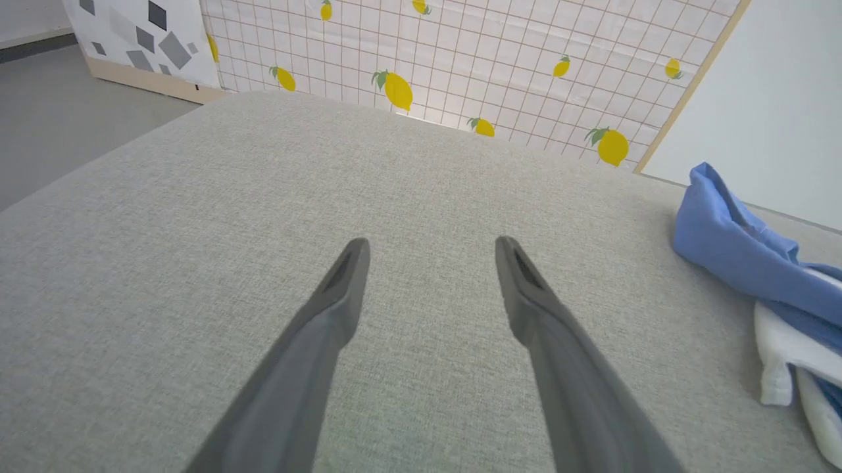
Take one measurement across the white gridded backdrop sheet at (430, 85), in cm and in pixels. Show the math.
True span ~ 124.4 cm
Edges: (222, 85), (687, 85)
Span in pixels = 687 - 222 = 465 px
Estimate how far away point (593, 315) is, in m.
0.19
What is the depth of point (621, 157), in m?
0.83
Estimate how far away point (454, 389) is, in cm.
15.0
